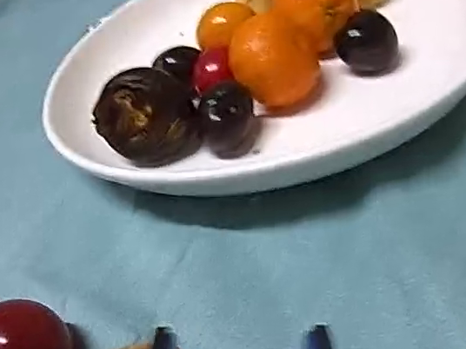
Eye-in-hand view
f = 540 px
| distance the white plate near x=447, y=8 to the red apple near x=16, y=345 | 265 mm |
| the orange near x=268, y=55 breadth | 46 mm |
